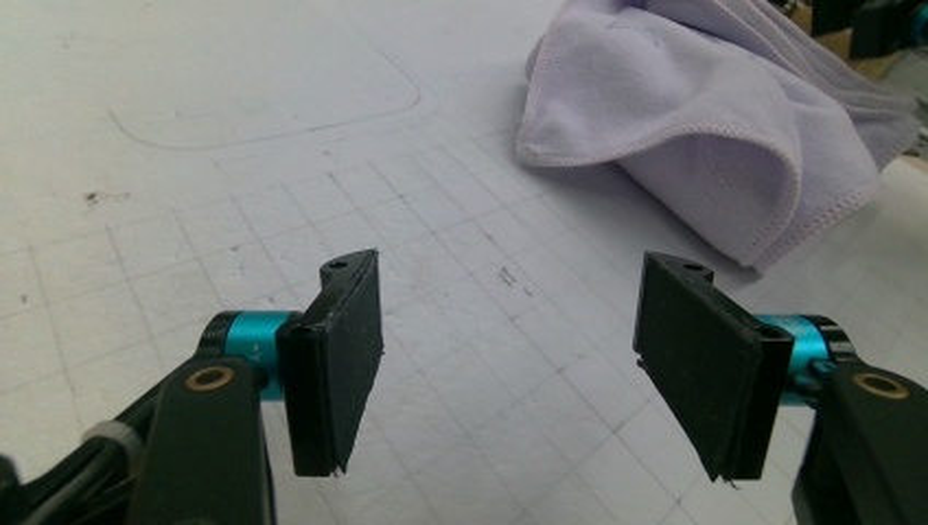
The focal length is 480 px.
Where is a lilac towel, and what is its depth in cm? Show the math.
Location: (683, 90)
Opposite edges: (547, 34), (875, 190)
Size in pixels = sqrt((875 - 547)**2 + (190 - 34)**2) = 363 px
True size ~ 16.4 cm
Depth = focal length * true size / size in pixels = 480 * 16.4 / 363 = 21.7 cm
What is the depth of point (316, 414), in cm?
6.9
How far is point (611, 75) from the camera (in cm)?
23.0
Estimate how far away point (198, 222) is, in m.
0.162
